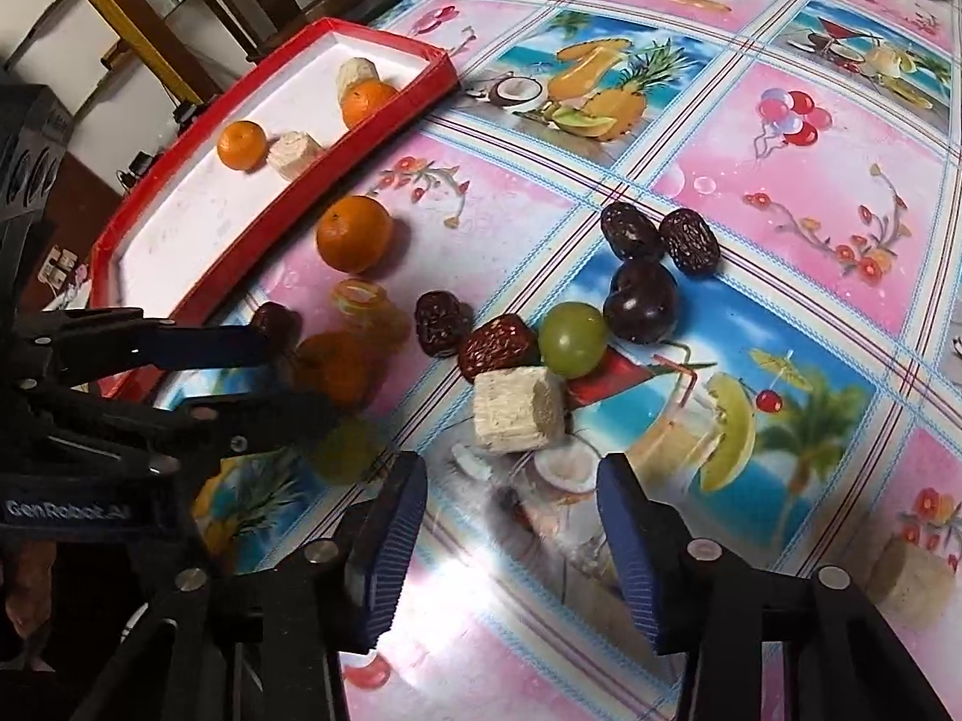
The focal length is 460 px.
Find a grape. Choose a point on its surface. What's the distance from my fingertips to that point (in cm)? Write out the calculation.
Where the fingertips would meet: at (512, 471), depth: about 12.9 cm
Grape: at (573, 335), depth: about 14.9 cm
Forward = object depth - fingertip depth = 14.9 - 12.9 = 2.0 cm
Right of the fingertips: about 2.0 cm
Down from the fingertips: about -4.0 cm
Distance = sqrt(forward^2 + right^2 + down^2) = sqrt(2.0^2 + 2.0^2 + (-4.0)^2) = 4.9 cm
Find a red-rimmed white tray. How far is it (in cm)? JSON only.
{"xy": [197, 224], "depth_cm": 27.3}
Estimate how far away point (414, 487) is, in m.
0.11
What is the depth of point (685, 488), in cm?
13.8
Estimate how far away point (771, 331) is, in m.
0.15
